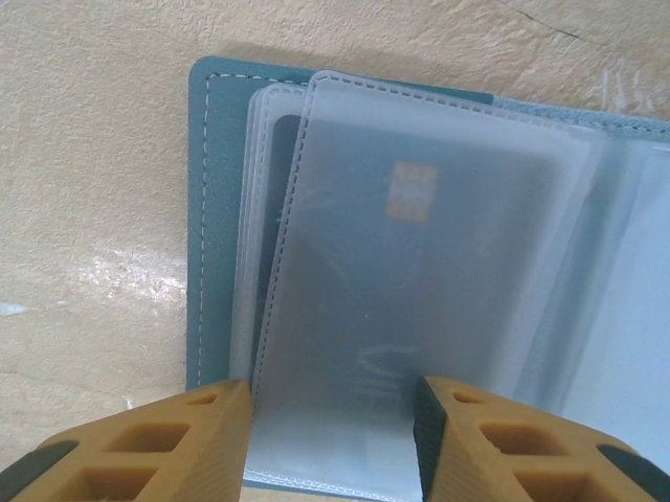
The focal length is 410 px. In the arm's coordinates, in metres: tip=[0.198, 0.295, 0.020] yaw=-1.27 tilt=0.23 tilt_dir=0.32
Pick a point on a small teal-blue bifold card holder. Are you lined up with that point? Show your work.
Small teal-blue bifold card holder: pixel (215, 209)
Spot straight below the gripper: (335, 389)
Offset right in the picture ≈ -0.026 m
Offset up in the picture ≈ 0.042 m
Picture right, in the arm's axes = (cos(yaw), sin(yaw)) = (cos(-1.27), sin(-1.27)) = (0.296, -0.955)
Picture up, in the arm's axes = (-sin(yaw), cos(yaw)) = (0.955, 0.296)
Move = offset right · picture right + offset up · picture up = -0.026 · (0.296, -0.955) + 0.042 · (0.955, 0.296) = (0.032, 0.037) m
New position = tip + move = (0.198, 0.295) + (0.032, 0.037) = (0.230, 0.332) m
Distance to move = √(0.032² + 0.037²) = 0.049 m
Lined up (within 0.02 m)? 0.049 ≥ 0.02, so no
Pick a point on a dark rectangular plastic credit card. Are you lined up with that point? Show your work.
Dark rectangular plastic credit card: pixel (419, 315)
Spot straight below the gripper: (335, 389)
Offset right in the picture ≈ 0.018 m
Offset up in the picture ≈ 0.018 m
Picture right, in the arm's axes = (cos(yaw), sin(yaw)) = (cos(-1.27), sin(-1.27)) = (0.296, -0.955)
Picture up, in the arm's axes = (-sin(yaw), cos(yaw)) = (0.955, 0.296)
Move = offset right · picture right + offset up · picture up = 0.018 · (0.296, -0.955) + 0.018 · (0.955, 0.296) = (0.023, -0.012) m
New position = tip + move = (0.198, 0.295) + (0.023, -0.012) = (0.221, 0.283) m
Distance to move = √(0.023² + (-0.012)²) = 0.026 m
Lined up (within 0.02 m)? 0.026 ≥ 0.02, so no
